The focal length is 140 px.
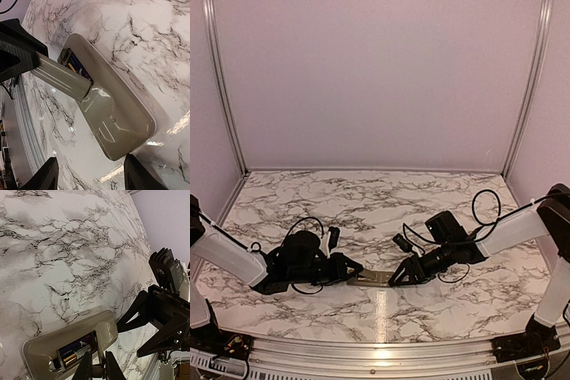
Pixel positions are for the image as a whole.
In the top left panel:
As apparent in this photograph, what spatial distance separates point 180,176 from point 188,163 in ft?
0.039

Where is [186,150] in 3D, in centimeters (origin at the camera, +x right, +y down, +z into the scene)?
(6.1, 3.7, 7.1)

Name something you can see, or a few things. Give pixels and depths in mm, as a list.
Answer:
- thin grey cover (64, 77): 107 mm
- remote (79, 67): 121 mm

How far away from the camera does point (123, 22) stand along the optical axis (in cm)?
11.2

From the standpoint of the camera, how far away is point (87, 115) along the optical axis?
0.112 m

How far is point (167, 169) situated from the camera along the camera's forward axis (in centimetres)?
7.9

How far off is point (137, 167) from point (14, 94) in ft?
1.567

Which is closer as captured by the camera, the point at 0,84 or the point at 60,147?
the point at 60,147

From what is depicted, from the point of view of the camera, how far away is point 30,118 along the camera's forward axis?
0.280 meters

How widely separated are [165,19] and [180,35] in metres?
0.018

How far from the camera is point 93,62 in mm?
112

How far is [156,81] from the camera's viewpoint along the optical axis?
0.091m

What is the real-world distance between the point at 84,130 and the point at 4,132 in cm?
76.0

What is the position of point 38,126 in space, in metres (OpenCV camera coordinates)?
(-0.107, 0.061, 0.242)

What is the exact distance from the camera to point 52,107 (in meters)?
0.200

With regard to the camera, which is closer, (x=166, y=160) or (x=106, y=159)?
(x=166, y=160)

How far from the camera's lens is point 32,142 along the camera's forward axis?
0.904ft

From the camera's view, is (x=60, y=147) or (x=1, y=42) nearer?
(x=1, y=42)
